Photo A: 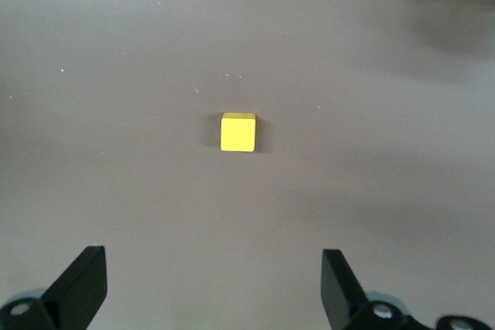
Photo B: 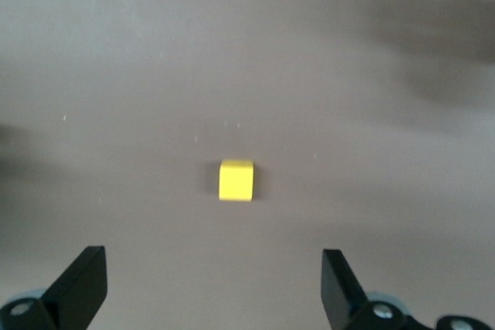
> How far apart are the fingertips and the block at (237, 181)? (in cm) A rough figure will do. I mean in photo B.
Estimated at 39 cm.
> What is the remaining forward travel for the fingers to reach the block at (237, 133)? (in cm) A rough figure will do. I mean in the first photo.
Estimated 38 cm.
